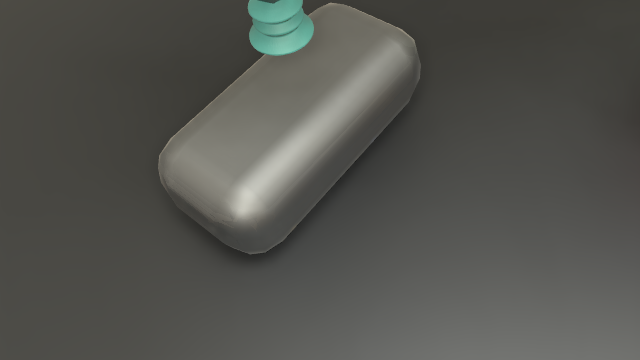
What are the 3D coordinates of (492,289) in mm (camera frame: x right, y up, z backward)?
(70, -44, -212)

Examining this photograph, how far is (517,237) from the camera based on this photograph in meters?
0.223

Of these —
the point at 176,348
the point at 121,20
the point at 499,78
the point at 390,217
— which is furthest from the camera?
the point at 121,20

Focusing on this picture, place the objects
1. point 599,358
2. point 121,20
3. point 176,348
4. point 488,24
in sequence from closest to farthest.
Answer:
point 599,358, point 176,348, point 488,24, point 121,20

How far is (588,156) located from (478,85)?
6.4 centimetres

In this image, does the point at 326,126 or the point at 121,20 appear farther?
the point at 121,20

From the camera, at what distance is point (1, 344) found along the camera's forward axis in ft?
0.732

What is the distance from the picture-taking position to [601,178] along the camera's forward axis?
0.233 metres

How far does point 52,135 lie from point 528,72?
0.256 metres

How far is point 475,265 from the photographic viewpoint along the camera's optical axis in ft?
0.716

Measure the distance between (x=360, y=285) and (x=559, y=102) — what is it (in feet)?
0.448

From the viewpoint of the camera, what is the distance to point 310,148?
21.1cm

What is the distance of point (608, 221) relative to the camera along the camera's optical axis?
222 mm

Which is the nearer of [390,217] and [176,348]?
[176,348]

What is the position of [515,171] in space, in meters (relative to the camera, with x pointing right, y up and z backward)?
(0.090, 0.004, -0.240)

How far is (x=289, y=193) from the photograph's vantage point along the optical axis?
0.678 ft

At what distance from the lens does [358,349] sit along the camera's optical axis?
205 millimetres

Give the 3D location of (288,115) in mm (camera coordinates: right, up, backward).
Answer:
(-13, 26, -215)

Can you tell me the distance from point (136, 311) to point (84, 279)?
0.032 metres

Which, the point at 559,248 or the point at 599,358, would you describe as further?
the point at 559,248

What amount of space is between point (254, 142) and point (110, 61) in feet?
0.504

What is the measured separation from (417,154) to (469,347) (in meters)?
0.092

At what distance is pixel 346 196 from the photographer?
0.798 ft
